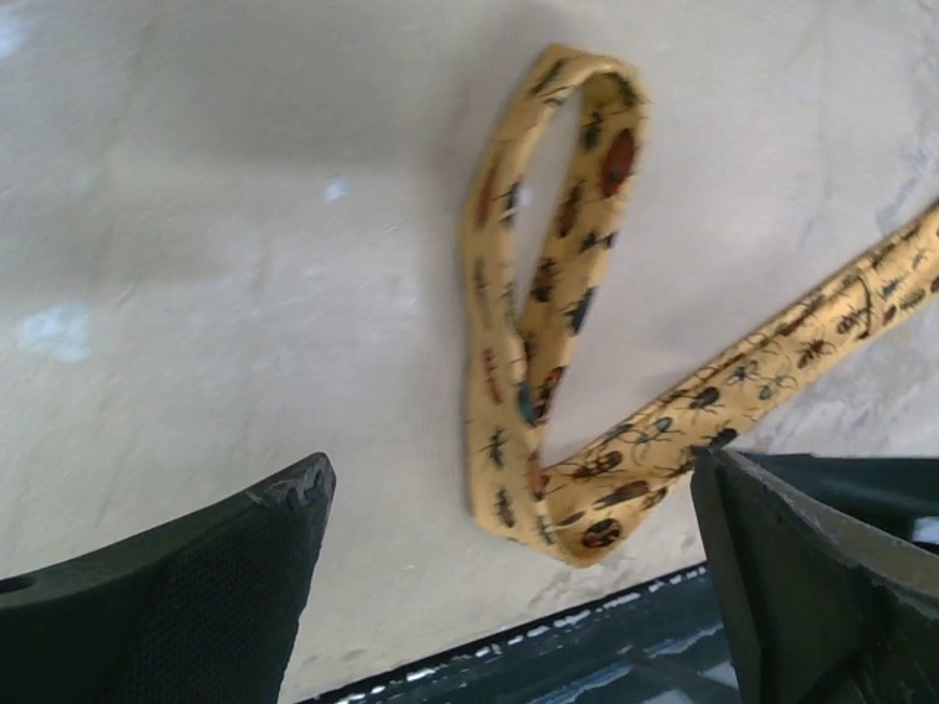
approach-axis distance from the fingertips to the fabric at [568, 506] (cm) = 6.7
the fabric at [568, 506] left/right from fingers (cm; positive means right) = +1.3
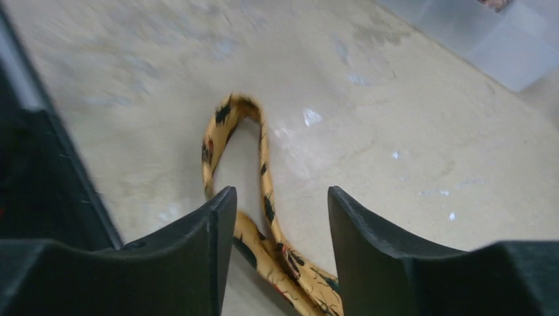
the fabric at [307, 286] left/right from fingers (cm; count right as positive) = +1.6
